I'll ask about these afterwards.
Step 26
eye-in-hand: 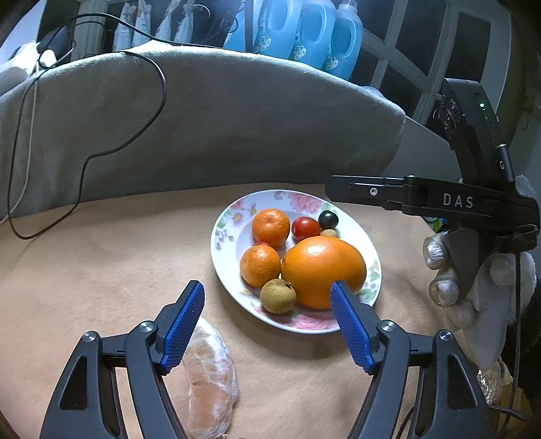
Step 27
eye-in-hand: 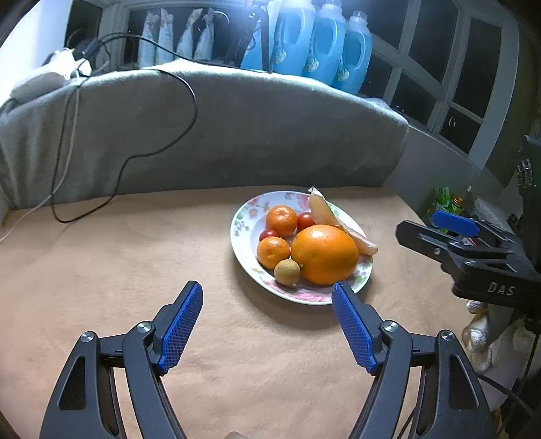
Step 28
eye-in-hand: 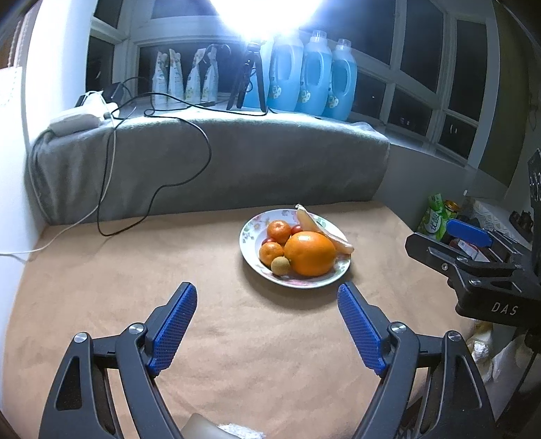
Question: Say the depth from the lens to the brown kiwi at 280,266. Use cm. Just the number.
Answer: 28.1

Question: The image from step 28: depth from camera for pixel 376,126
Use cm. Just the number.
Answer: 124.8

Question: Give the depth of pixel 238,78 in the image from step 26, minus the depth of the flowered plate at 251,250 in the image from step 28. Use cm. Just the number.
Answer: -11.8

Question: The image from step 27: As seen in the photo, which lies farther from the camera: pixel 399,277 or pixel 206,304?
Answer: pixel 399,277

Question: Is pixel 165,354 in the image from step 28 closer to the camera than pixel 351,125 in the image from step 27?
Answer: Yes.

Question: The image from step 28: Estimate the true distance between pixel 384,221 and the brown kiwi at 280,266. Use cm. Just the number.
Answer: 33.3

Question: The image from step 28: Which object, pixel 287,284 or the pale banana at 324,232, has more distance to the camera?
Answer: pale banana at 324,232

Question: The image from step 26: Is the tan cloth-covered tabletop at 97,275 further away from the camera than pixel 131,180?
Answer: No.

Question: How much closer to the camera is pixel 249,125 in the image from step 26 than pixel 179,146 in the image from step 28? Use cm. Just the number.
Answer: 7.9

